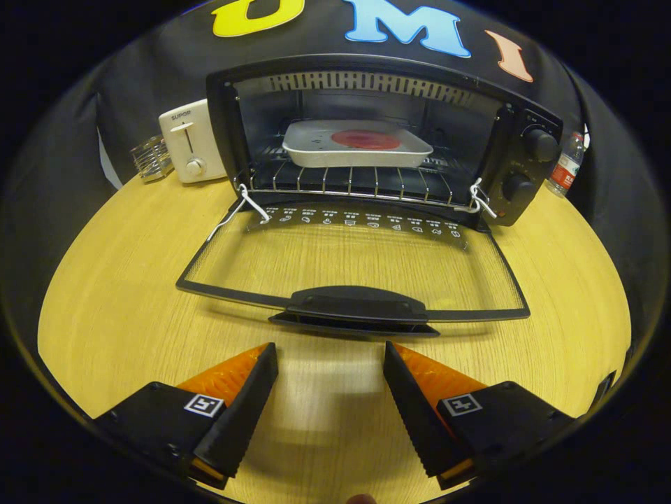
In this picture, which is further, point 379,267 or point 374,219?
point 374,219

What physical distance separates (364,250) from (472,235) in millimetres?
124

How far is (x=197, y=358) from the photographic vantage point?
0.115 m

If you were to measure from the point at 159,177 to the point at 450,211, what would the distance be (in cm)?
47.8

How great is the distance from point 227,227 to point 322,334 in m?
0.149

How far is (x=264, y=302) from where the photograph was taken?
124mm

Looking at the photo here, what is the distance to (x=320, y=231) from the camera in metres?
0.204

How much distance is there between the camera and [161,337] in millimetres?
120

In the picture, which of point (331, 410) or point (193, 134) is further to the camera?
point (193, 134)

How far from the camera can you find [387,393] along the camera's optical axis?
0.365 ft

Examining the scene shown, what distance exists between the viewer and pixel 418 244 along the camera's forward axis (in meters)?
0.195

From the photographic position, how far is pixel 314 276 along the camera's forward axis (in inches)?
6.66

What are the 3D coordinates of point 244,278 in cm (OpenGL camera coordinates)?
(-7.2, -2.3, -16.6)

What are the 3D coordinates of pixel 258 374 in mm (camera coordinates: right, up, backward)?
(-40, -74, -96)

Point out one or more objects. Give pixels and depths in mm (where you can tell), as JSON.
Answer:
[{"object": "wire rack", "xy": [350, 183]}, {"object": "oven door", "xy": [350, 262], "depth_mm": 179}, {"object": "black door handle", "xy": [358, 308]}, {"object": "white toaster", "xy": [189, 142], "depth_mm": 220}, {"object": "table", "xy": [112, 294]}, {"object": "toaster oven", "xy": [371, 140]}]

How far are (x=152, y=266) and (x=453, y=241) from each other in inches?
11.90

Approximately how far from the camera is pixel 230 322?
0.141 meters

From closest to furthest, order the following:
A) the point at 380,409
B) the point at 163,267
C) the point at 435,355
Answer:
1. the point at 380,409
2. the point at 435,355
3. the point at 163,267
